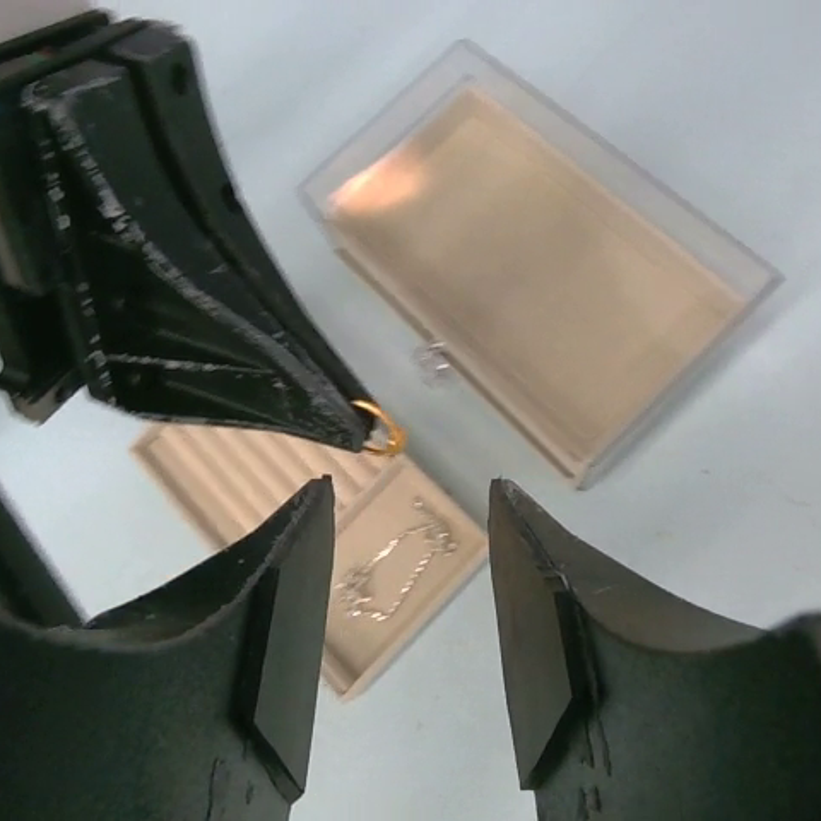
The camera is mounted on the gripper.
Relative to the end effector, the beige tray at column 228, row 478 falls on the left.
Right now, the box at column 551, row 277 is 29.6 cm from the gripper tips.
Depth-wise, along the approach, the beige tray at column 228, row 478 lies in front of the fingers by 17.4 cm.
